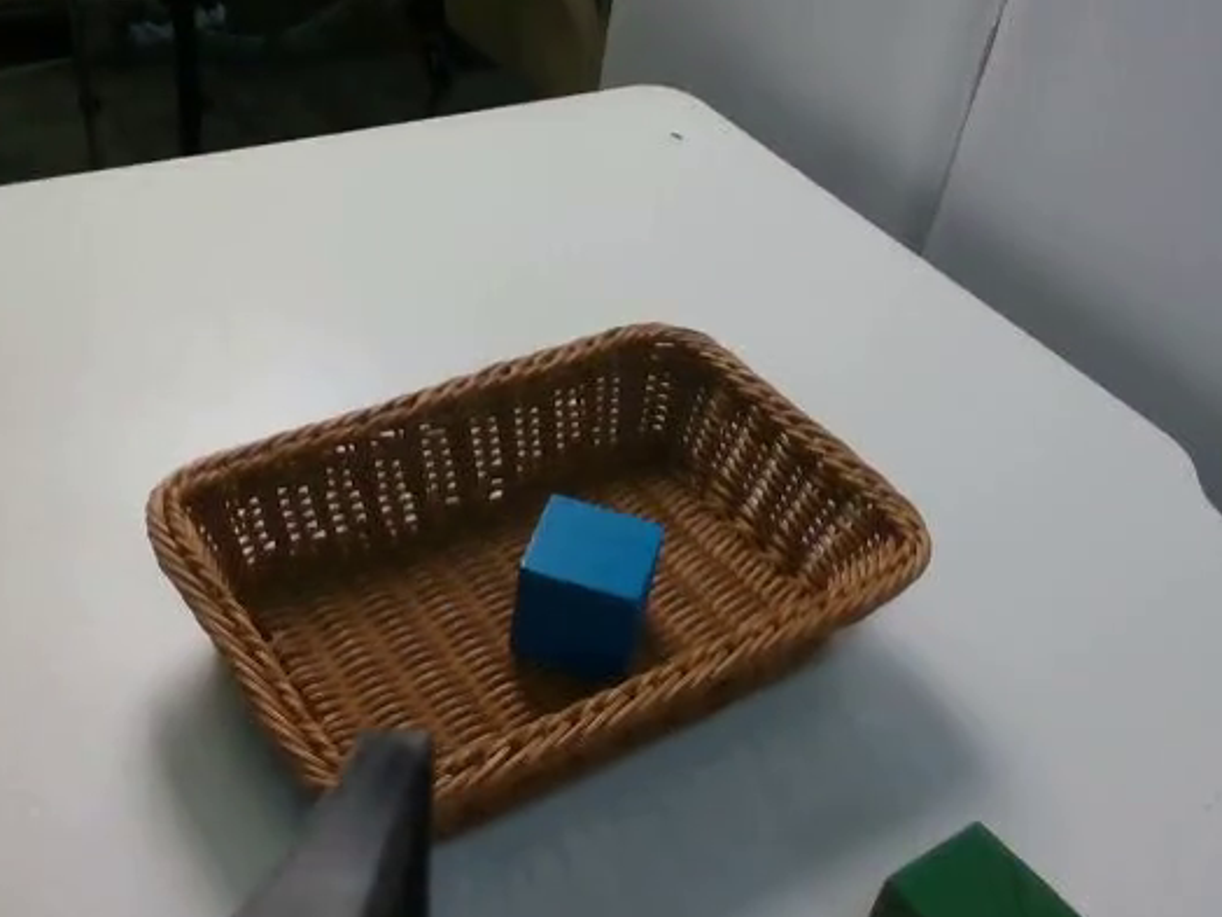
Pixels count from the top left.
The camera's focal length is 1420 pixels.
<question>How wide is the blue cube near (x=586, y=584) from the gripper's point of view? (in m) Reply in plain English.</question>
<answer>The real width of the blue cube near (x=586, y=584) is roughly 0.05 meters.</answer>
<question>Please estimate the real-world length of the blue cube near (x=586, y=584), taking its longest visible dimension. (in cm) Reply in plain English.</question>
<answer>The estimated length of the blue cube near (x=586, y=584) is 7 centimeters.</answer>
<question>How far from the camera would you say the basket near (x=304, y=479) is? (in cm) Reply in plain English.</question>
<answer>The estimated depth of the basket near (x=304, y=479) from the camera is 62 centimeters.</answer>
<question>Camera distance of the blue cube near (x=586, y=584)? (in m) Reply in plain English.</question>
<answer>In this image, the depth of the blue cube near (x=586, y=584) is roughly 0.56 meters.</answer>
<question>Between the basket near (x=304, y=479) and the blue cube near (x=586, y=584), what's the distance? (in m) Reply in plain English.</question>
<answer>The distance separating the basket near (x=304, y=479) and the blue cube near (x=586, y=584) is roughly 0.14 meters.</answer>
